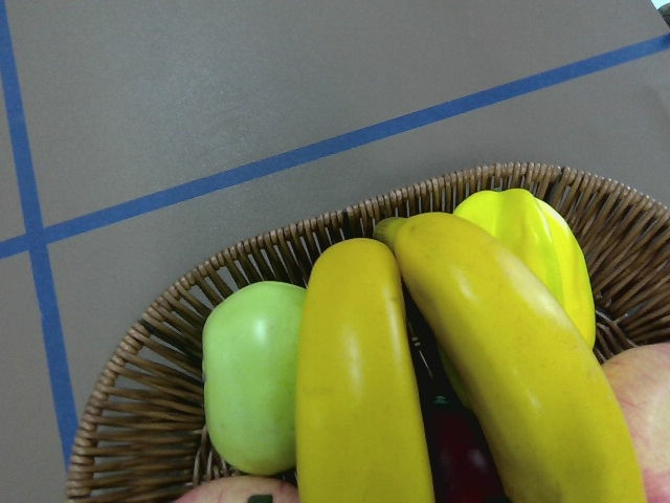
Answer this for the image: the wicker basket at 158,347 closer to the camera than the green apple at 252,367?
no

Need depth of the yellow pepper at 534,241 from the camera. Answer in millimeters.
Looks like 193 mm.

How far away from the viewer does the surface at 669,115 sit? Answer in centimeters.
It's about 28.8 cm away.

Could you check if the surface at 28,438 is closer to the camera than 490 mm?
yes

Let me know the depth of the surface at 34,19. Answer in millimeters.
I'd estimate 304 mm.

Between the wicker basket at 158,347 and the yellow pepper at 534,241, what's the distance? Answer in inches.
Approximately 6.7 in.

